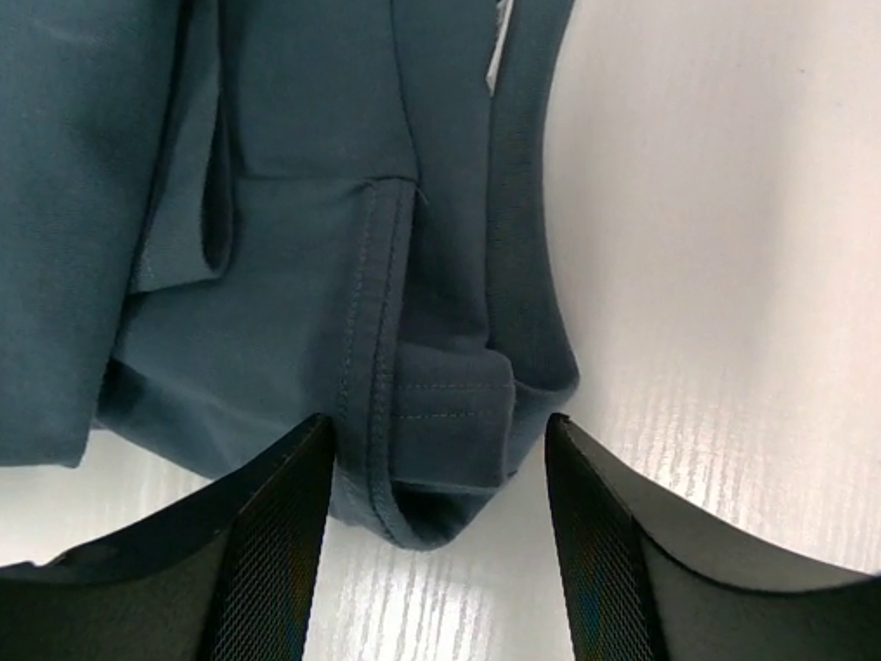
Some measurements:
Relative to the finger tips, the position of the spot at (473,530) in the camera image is lower.
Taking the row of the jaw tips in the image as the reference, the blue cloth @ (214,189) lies above it.
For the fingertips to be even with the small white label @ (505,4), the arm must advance 0.098 m.
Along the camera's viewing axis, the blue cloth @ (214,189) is 0.166 m out.
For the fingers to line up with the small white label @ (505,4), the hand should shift 0.016 m to the right.
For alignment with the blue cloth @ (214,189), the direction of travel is left.
